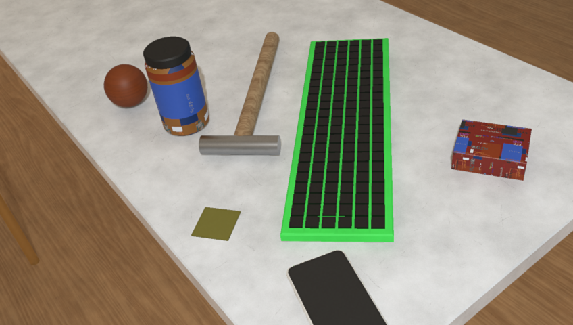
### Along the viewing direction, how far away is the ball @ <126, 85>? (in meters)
0.908

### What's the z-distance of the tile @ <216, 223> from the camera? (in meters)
0.738

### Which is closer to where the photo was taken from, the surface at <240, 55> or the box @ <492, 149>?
box @ <492, 149>

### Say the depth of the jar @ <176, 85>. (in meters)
0.818

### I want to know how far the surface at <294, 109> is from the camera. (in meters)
0.900

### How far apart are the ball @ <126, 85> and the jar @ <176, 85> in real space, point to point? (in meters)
0.130

